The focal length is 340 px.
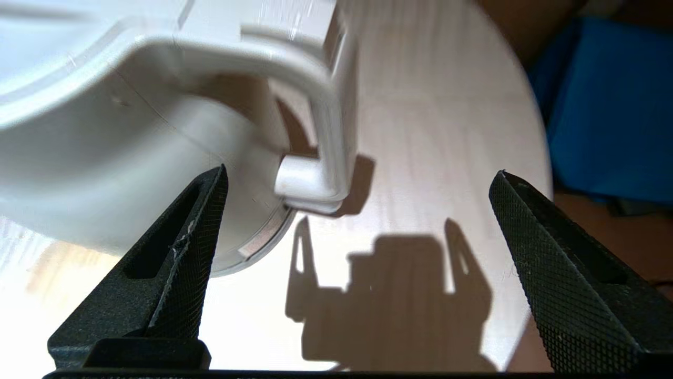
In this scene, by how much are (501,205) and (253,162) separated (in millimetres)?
113

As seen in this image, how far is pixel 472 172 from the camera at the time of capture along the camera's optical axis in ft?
0.877

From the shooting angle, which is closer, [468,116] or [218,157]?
[218,157]

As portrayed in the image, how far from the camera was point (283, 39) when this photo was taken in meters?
0.091

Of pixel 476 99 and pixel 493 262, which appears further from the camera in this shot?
pixel 476 99

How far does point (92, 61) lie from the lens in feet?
0.288

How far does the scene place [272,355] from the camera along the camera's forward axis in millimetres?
230

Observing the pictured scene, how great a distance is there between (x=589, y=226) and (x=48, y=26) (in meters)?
0.683

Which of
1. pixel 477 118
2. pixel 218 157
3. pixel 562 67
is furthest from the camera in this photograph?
pixel 562 67

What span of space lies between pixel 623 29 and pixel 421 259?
0.511 metres

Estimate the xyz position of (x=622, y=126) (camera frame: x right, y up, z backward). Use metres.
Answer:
(0.416, 0.097, -0.487)

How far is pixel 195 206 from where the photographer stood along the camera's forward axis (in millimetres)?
93

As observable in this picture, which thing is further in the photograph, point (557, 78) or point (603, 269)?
point (557, 78)

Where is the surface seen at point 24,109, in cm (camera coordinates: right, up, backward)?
(-7.8, 2.1, -8.4)

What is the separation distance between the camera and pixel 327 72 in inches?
3.75

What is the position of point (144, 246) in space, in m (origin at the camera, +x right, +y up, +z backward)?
(-0.046, -0.013, -0.081)

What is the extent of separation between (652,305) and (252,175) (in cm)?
15.4

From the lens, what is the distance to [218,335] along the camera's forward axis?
237mm

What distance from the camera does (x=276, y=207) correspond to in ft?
0.744

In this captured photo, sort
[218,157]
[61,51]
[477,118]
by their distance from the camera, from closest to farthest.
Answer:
[61,51], [218,157], [477,118]

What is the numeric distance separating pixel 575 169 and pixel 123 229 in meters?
0.582

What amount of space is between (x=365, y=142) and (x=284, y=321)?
153mm

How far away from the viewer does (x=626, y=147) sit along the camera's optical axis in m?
0.495
